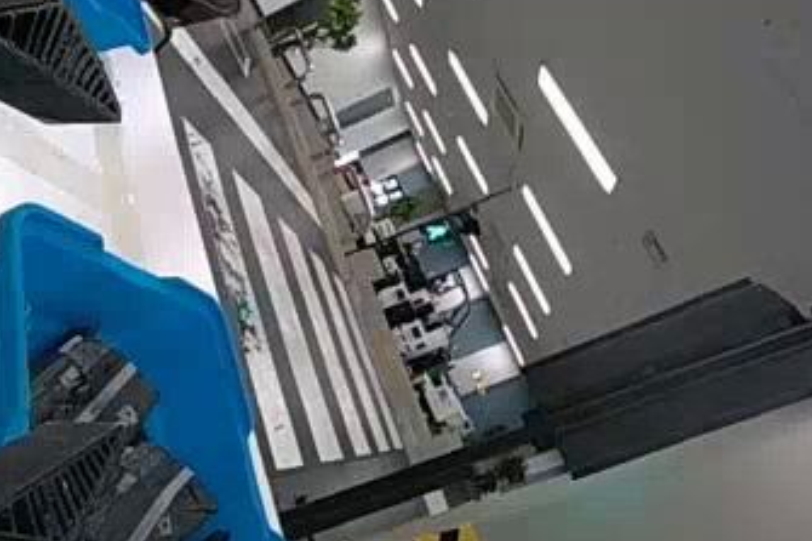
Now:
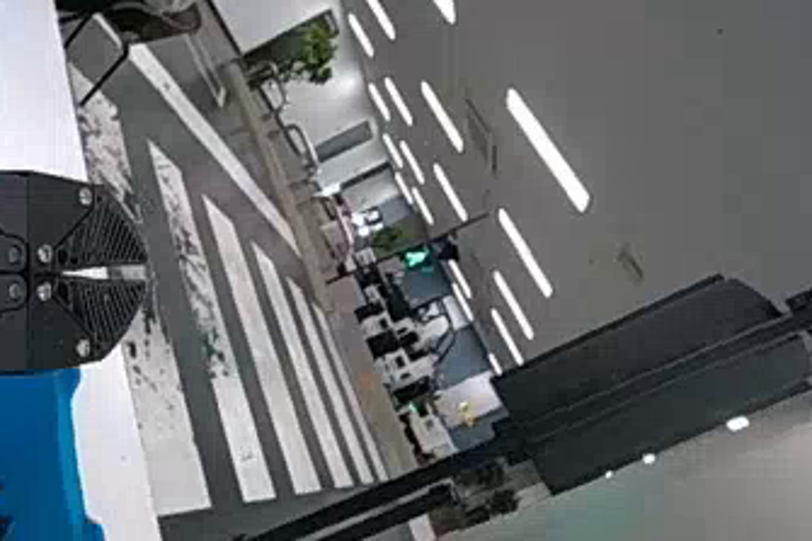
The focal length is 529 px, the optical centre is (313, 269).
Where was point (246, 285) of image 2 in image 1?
[273, 261]
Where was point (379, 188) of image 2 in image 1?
[399, 156]
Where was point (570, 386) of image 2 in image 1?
[597, 381]
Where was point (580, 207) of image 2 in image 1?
[607, 189]
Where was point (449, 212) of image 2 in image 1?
[471, 184]
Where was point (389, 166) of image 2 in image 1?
[409, 134]
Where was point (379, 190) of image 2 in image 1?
[399, 158]
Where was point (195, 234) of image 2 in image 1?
[226, 210]
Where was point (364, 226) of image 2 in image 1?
[383, 195]
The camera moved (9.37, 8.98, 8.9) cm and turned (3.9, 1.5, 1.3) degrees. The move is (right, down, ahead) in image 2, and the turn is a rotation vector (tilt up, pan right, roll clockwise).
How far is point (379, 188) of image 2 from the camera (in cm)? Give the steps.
Match in image 1: (399, 156)
Lens distortion: small
Without the rotation = (399, 156) rotated by (-3.9, -1.5, -1.3) degrees = (382, 192)
Parallax in y = 192 − 188 = 4 px, too small to triangulate
Depth ≈ 692.7 cm
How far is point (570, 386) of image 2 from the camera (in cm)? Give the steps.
Match in image 1: (597, 381)
Lens distortion: small
Without the rotation = (597, 381) rotated by (-3.9, -1.5, -1.3) degrees = (587, 411)
Parallax in y = 411 − 386 = 25 px
Pixels from centre = 411 − 269 = 142 px
Depth = (focal length × move down − pixels from centre × move ahead) ÷ parallax = (529 × 8.98 − 142 × 8.9) ÷ 25 = (4750.42 − 1263.8) ÷ 25 = 3486.62 ÷ 25 = 139.5 cm
